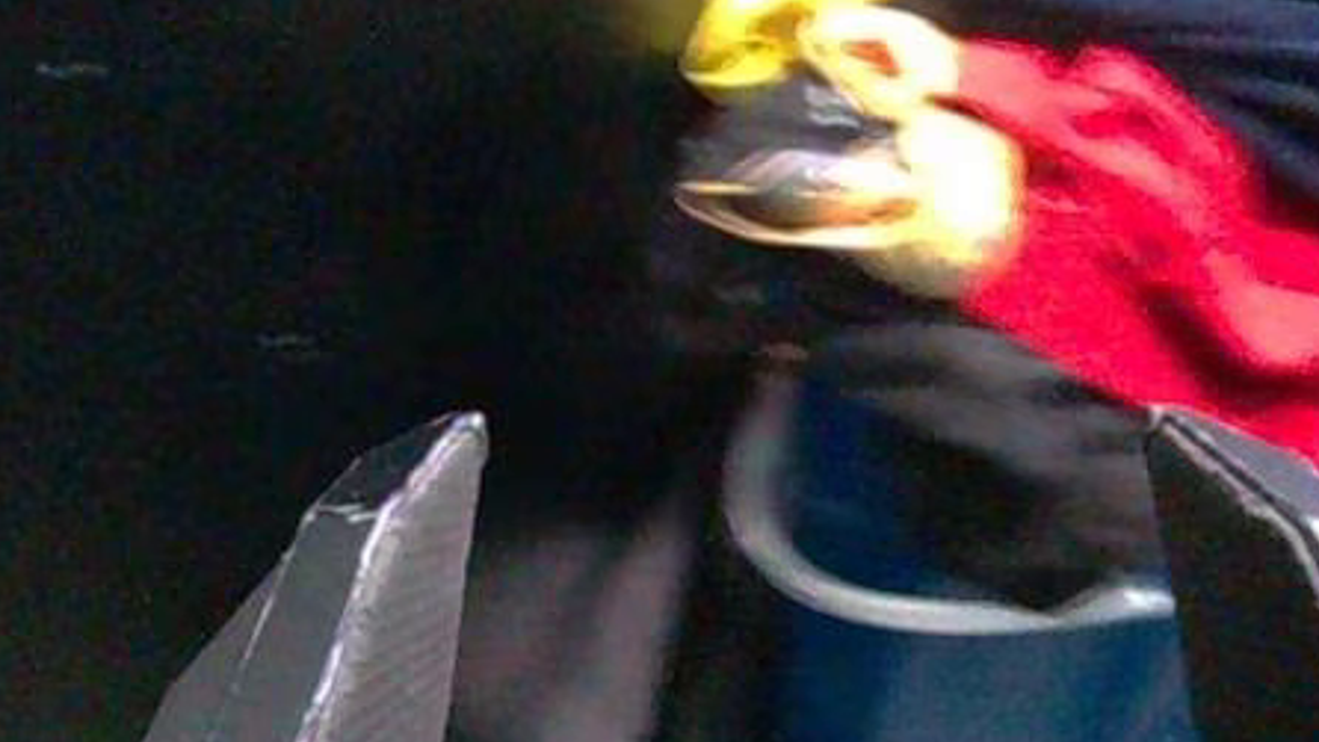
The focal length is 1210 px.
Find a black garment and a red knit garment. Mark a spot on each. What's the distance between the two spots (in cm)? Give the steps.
Black garment: pixel (1015, 465), depth: about 31.6 cm
Red knit garment: pixel (1172, 276), depth: about 32.7 cm
Offset across the image: about 6.8 cm
Depth offset = 32.7 - 31.6 = 1.1 cm
Total distance = sqrt(offset across the image^2 + depth offset^2) = sqrt(6.8^2 + 1.1^2) = 6.9 cm
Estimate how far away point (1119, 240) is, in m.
0.329
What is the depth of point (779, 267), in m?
0.333
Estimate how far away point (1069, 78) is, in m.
0.423
